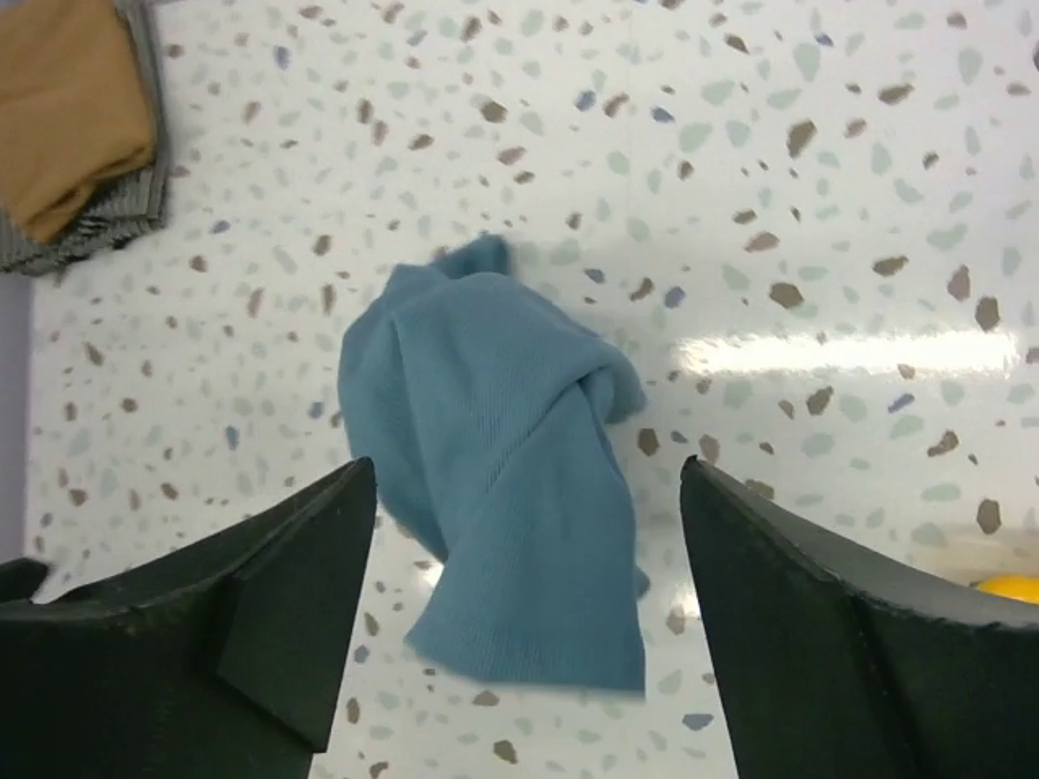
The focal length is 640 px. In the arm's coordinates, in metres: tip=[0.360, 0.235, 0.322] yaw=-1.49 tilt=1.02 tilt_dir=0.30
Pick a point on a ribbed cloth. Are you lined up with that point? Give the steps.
Ribbed cloth: pixel (528, 507)
Going straight down, the gripper lands at: (681, 471)
Offset right in the image ≈ -0.029 m
Offset up in the image ≈ -0.012 m
Image right, in the arm's axes = (cos(yaw), sin(yaw)) = (cos(-1.49), sin(-1.49)) = (0.081, -0.997)
Image up, in the arm's axes = (-sin(yaw), cos(yaw)) = (0.997, 0.081)
Move = offset right × image right + offset up × image up = -0.029 × (0.081, -0.997) + (-0.012) × (0.997, 0.081) = (-0.014, 0.028) m
New position = tip + move = (0.360, 0.235) + (-0.014, 0.028) = (0.346, 0.263) m
Length of the move = √((-0.014)² + 0.028²) = 0.031 m
Lined up (within 0.02 m)? 0.031 ≥ 0.02, so no
